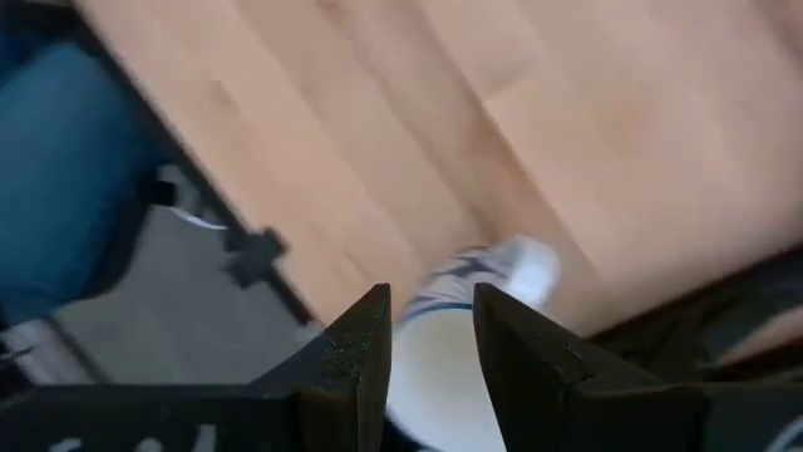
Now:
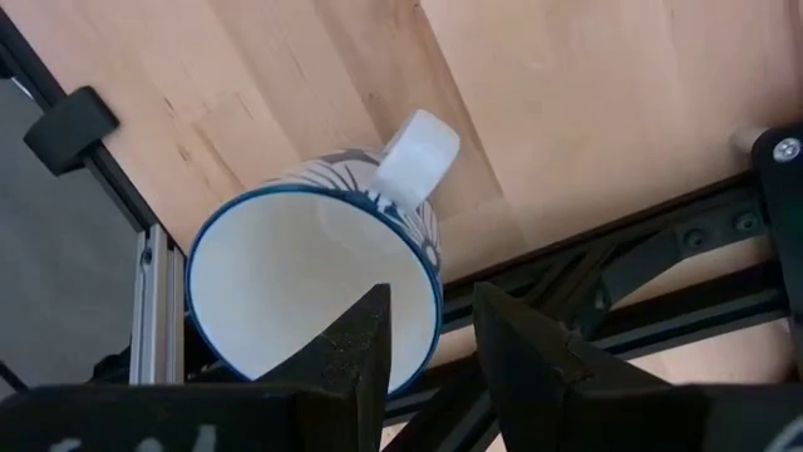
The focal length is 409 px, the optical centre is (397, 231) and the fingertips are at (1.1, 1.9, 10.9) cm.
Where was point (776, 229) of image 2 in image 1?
out of view
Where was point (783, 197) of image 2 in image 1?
out of view
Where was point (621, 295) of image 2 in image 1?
[722, 352]
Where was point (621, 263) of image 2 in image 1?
[715, 323]
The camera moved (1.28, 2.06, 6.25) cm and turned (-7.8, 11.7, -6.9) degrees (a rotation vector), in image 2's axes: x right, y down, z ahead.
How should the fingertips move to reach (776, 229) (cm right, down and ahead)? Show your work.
Same point in image 1: out of view, so can't triangulate
Depth by eye ≈ 18.0 cm
Right of the camera ≈ 16.9 cm
Down from the camera ≈ -0.1 cm
From the fingertips = (right, down, depth) − fingertips = (16.9, -0.1, 18.0) − (1.1, 1.9, 10.9) = (15.8, -2.0, 7.1) cm
Would the fingertips close on that exact spot? no
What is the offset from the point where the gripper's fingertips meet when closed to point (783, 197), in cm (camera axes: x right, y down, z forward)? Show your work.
Same point in image 1: out of view, so can't triangulate
Depth by eye ≈ 17.5 cm
Right of the camera ≈ 16.8 cm
Down from the camera ≈ -1.5 cm
From the fingertips = (right, down, depth) − fingertips = (16.8, -1.5, 17.5) − (1.1, 1.9, 10.9) = (15.7, -3.4, 6.6) cm
Would the fingertips close on that exact spot? no
